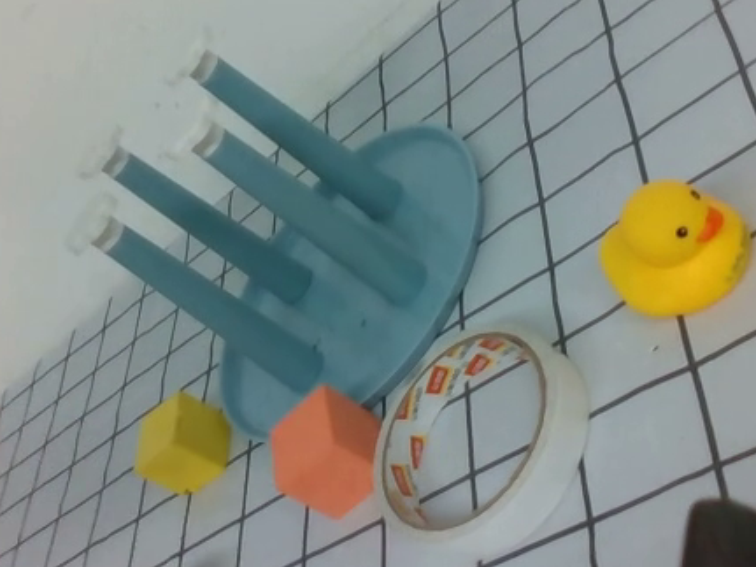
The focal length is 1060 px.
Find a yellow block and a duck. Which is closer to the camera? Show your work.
Yellow block: pixel (185, 432), depth ≈ 49.4 cm
Duck: pixel (676, 251), depth ≈ 32.5 cm
Comparison: 32.5 < 49.4
Closer to the camera: duck
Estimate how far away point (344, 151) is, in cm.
47.5
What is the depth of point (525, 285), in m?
0.406
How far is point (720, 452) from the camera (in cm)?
30.9
